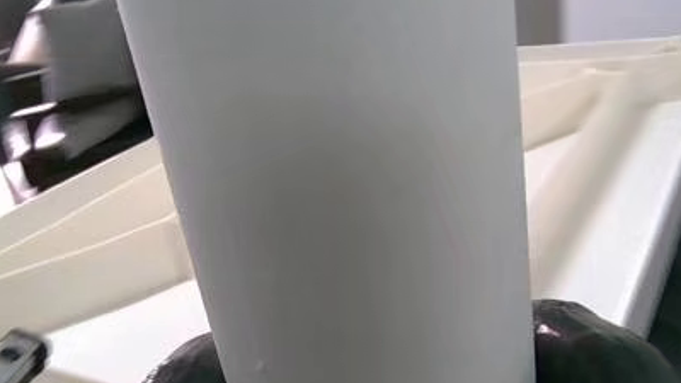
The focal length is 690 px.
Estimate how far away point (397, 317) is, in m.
0.062
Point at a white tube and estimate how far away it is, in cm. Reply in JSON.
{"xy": [320, 21], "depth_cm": 5.6}
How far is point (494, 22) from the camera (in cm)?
6.0
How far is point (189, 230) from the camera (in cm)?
6.8
